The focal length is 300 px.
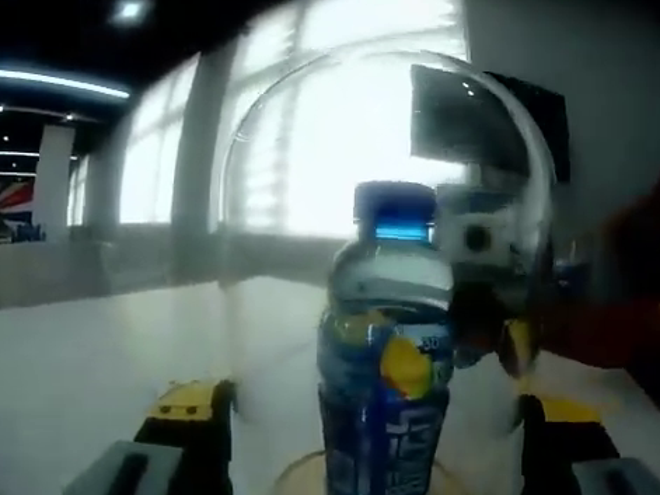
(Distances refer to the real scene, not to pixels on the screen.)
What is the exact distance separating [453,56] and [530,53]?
1.272 ft

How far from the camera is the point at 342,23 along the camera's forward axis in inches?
58.40

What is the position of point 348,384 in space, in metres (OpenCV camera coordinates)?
(0.006, 0.054, 0.109)

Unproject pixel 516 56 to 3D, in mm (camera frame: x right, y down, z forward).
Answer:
(814, -927, 973)

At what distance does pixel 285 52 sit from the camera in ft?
5.583

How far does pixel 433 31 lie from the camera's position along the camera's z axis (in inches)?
47.06

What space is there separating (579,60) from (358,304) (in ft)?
5.113

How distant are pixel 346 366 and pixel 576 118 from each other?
137.0 cm

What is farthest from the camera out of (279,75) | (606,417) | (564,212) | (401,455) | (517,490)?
(279,75)

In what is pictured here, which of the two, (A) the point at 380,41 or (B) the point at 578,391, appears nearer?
(B) the point at 578,391

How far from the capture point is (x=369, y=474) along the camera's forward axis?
0.102 m

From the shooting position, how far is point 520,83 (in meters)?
0.796

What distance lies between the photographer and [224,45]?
2083 mm

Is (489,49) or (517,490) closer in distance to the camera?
(517,490)

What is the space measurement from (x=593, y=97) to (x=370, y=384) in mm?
1461

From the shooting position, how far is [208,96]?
6.988ft

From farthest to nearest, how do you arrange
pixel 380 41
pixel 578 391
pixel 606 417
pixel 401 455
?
pixel 380 41 > pixel 578 391 > pixel 606 417 > pixel 401 455

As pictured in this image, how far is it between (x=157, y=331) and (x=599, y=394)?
80.0cm

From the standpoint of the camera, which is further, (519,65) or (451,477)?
(519,65)

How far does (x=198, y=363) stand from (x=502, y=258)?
451 mm

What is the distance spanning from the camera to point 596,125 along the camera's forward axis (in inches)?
30.61

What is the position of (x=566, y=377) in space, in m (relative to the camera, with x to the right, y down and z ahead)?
(0.360, 0.203, 0.317)

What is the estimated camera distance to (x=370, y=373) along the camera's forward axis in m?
0.106
